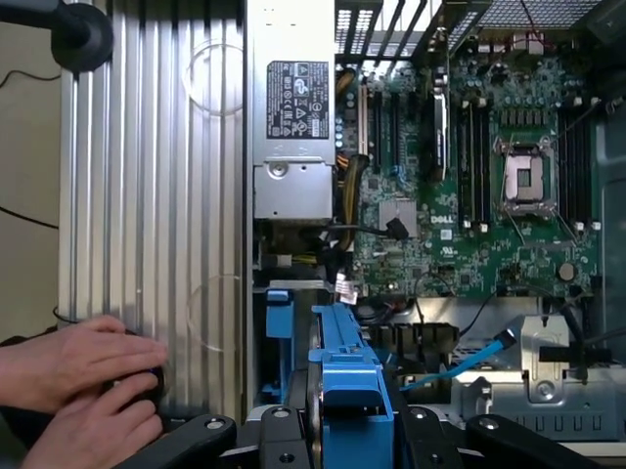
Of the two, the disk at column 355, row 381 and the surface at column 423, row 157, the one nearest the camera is the disk at column 355, row 381.
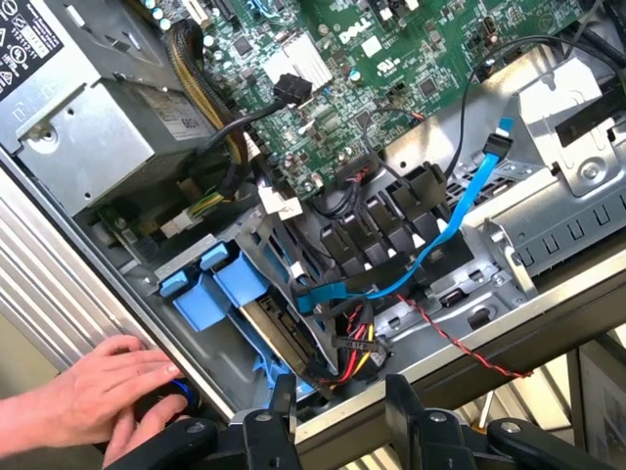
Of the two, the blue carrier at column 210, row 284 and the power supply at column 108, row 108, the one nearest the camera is the power supply.
